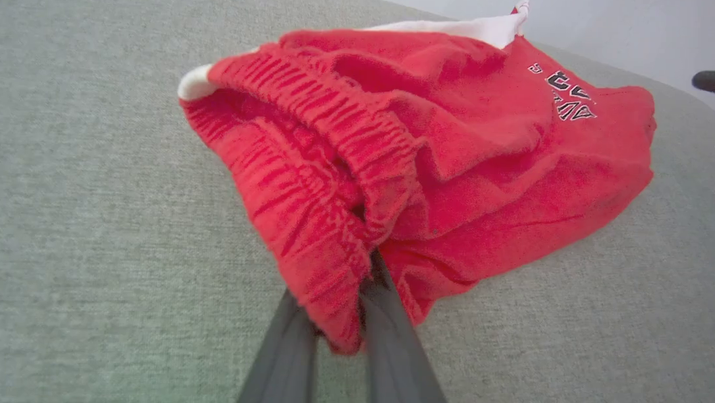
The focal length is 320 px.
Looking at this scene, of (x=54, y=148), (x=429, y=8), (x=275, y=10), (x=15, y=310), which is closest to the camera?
(x=15, y=310)

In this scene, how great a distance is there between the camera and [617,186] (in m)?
0.171

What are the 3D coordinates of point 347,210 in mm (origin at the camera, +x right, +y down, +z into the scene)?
(-2, 2, 76)

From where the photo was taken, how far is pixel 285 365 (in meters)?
0.059

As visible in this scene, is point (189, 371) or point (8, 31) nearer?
point (189, 371)

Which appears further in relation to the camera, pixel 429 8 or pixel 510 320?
pixel 429 8

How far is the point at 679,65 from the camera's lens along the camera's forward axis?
1.827 ft

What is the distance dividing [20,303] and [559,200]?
21.4 cm

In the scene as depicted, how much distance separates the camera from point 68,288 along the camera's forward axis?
0.312ft

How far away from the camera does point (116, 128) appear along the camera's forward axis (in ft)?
0.424

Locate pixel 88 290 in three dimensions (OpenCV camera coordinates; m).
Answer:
(-0.085, 0.028, 0.096)

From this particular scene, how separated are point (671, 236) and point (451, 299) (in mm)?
183

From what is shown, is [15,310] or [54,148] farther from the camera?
[54,148]

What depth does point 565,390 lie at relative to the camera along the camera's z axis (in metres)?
0.127

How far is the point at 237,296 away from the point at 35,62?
0.143 meters

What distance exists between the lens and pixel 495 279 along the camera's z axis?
144mm

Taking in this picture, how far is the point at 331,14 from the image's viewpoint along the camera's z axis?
242mm

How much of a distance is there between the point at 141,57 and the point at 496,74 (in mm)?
201

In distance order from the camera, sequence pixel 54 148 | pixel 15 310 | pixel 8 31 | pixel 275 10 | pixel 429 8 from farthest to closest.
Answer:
pixel 429 8
pixel 275 10
pixel 8 31
pixel 54 148
pixel 15 310

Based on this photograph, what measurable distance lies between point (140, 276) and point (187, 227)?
2.2 centimetres

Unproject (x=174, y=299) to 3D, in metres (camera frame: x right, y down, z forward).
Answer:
(-0.060, 0.032, 0.102)

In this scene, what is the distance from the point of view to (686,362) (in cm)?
15.3

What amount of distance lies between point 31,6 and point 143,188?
0.139 m
